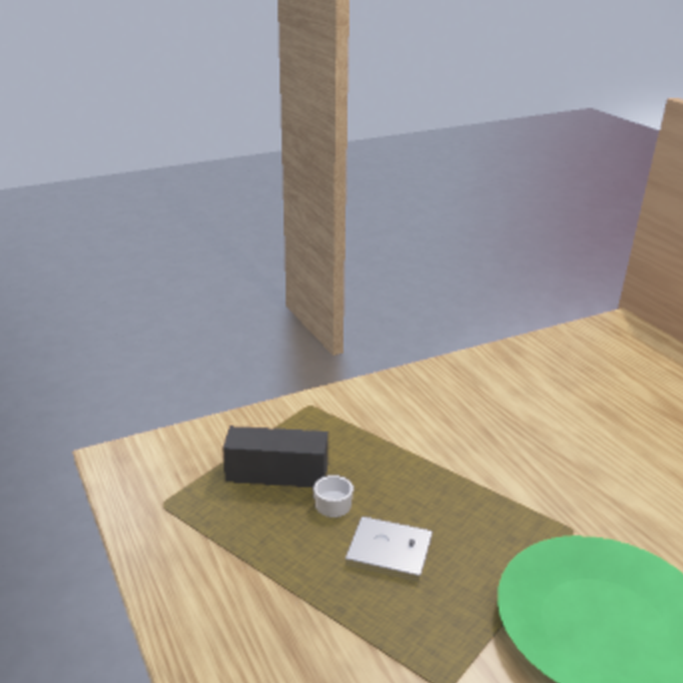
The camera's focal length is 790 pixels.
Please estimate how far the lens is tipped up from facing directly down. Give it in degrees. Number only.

60

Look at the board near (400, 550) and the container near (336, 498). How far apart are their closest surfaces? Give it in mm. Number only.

26

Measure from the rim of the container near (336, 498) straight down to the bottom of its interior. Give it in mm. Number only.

23

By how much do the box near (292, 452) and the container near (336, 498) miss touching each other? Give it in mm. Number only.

9

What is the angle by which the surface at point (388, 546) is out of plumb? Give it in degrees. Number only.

86

